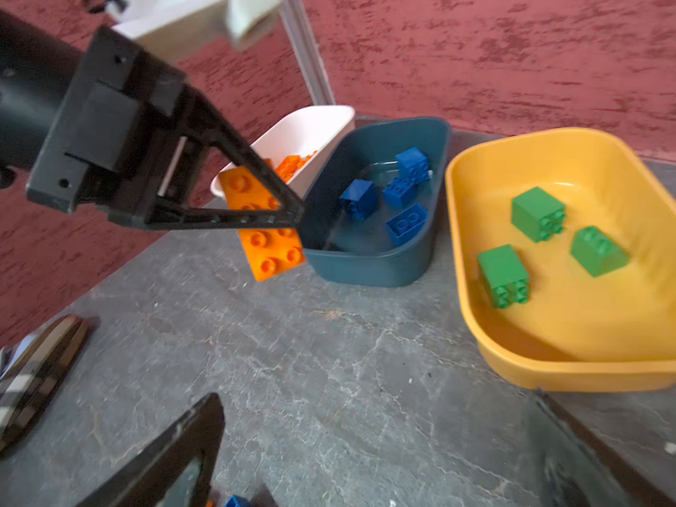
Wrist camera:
How far are the gripper fingertips from the green brick located at (503, 273), in centimetres? Digits only.
21.3

The yellow container located at (646, 325) right of the gripper? Return a boolean.
True

The gripper tips — how far from the teal container located at (360, 261), in centimetres? Digits only.
20.2

What forward distance along the approach axis separates the fingertips from the yellow container located at (646, 325), in centimetres? Digits only.
12.1

